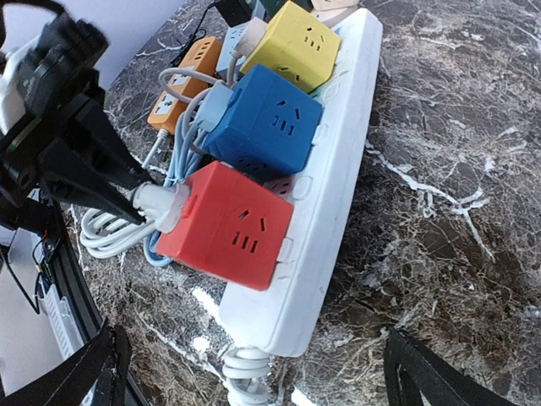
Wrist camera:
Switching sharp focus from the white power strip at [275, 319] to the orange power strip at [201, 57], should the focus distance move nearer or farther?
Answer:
farther
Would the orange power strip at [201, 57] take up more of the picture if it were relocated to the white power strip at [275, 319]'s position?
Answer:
yes
